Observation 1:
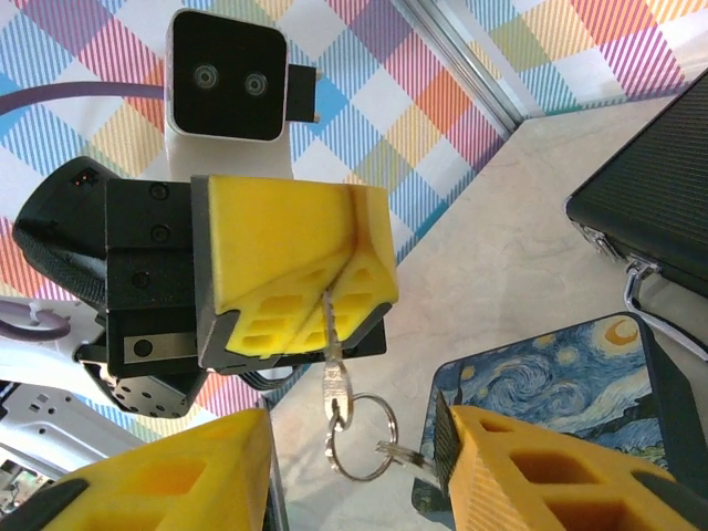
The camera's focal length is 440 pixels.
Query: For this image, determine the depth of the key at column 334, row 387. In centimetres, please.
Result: 10.3 cm
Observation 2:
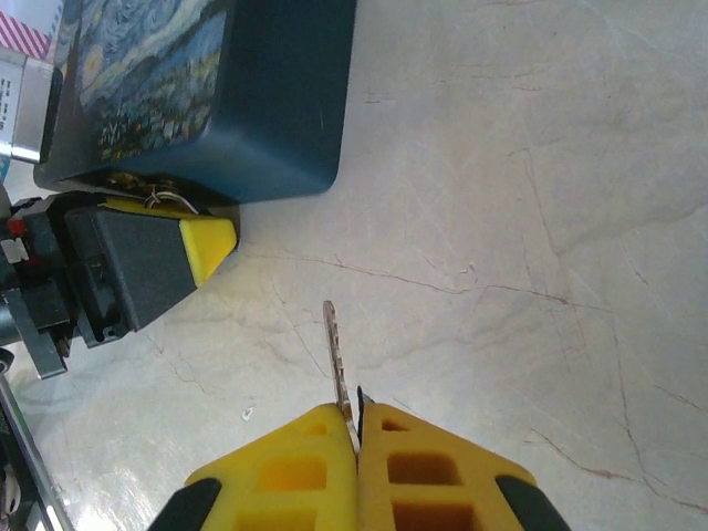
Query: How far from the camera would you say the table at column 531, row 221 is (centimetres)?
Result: 15.6 cm
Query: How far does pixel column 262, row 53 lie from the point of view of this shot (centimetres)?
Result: 16.6 cm
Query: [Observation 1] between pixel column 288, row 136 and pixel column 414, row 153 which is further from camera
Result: pixel column 414, row 153
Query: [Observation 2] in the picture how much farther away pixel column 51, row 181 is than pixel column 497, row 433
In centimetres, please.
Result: 7.9 cm
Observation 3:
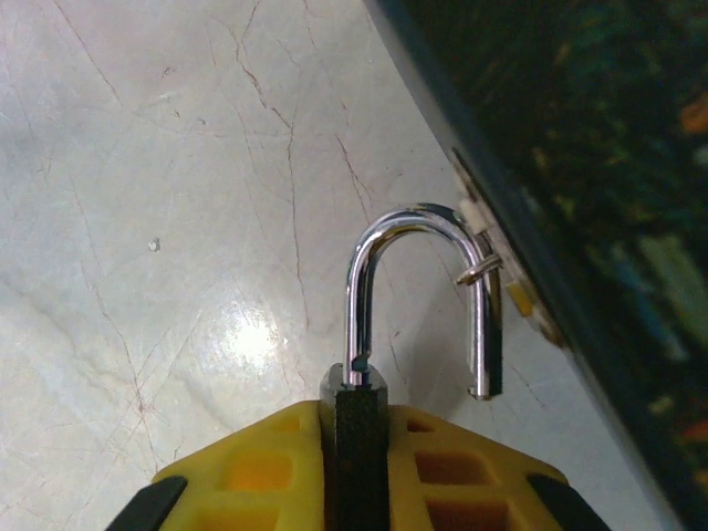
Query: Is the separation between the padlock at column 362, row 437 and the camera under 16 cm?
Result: yes
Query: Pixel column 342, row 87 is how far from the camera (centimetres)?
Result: 12.6 cm
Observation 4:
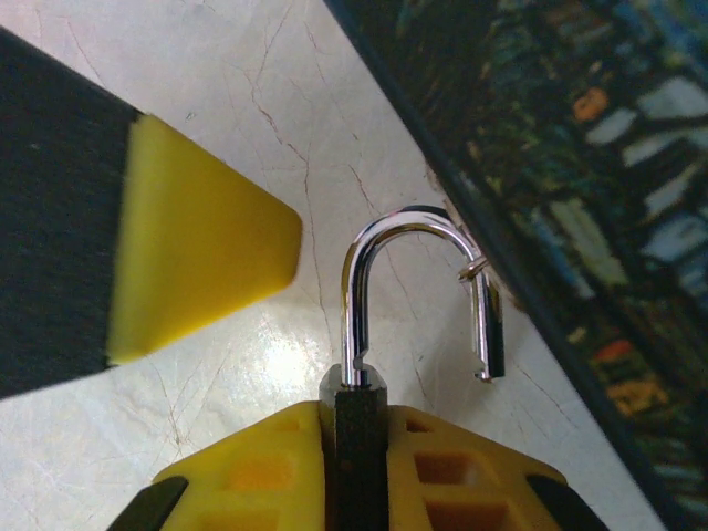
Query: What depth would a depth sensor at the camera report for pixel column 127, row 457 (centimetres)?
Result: 15.8 cm
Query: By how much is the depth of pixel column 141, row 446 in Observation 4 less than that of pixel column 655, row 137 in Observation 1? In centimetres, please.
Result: 24.0 cm
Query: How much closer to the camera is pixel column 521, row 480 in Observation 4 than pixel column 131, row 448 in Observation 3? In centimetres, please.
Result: 8.3 cm
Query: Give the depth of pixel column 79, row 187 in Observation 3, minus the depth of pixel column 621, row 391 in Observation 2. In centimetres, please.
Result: 2.9 cm
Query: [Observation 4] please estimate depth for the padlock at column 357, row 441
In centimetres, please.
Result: 7.3 cm
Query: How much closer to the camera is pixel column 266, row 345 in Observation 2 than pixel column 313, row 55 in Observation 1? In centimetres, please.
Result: 52.6 cm
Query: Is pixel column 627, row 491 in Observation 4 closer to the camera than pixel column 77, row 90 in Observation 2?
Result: yes
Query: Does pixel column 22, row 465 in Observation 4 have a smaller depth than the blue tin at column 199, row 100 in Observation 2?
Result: no
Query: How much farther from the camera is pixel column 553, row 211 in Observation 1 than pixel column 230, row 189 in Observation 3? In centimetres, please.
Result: 40.8 cm
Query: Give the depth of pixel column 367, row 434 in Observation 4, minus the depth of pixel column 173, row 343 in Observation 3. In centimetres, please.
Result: -6.9 cm
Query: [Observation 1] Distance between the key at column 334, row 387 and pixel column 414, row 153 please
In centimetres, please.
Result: 78.4 cm
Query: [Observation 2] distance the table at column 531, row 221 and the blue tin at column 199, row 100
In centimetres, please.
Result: 12.8 cm
